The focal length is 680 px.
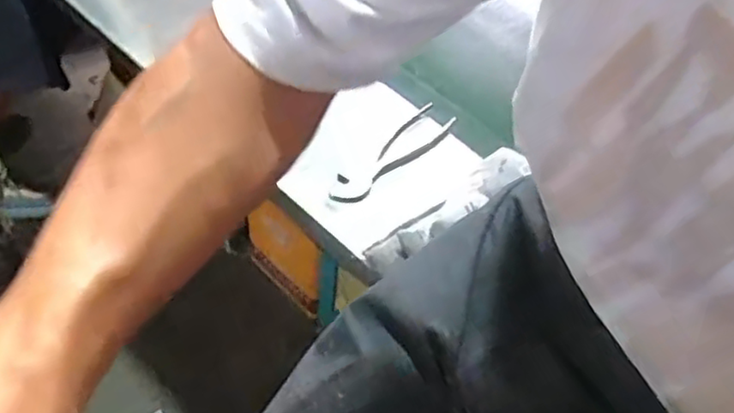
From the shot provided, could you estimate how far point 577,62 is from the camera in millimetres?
330

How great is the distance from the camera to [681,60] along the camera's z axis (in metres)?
0.28

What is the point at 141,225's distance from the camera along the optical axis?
295mm

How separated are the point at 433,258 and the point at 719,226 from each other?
32.4cm

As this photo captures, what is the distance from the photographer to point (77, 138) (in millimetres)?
1520

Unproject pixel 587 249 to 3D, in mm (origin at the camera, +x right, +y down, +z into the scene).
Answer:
(130, 25, 399)

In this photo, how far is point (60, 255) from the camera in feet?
0.92

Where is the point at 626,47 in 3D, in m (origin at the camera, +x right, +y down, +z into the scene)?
(0.120, -0.073, 0.313)

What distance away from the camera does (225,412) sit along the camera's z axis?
50.66 inches

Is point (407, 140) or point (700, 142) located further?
point (407, 140)

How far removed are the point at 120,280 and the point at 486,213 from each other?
0.39 metres

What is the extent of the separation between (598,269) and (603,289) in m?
0.01

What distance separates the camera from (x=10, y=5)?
1.06 meters

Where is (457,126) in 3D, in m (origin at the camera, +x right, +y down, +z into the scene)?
(0.116, -0.103, 0.873)

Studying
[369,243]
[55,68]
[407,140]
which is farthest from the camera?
[55,68]

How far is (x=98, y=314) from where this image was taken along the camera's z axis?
0.27 m

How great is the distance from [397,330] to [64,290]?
33.6 cm

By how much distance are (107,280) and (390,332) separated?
12.65 inches

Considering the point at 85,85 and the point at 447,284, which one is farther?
the point at 85,85

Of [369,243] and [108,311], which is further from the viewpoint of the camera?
[369,243]

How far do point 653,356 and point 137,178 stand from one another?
0.968 feet

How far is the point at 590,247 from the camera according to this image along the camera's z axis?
396 mm

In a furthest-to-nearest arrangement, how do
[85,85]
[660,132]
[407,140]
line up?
[85,85] > [407,140] > [660,132]
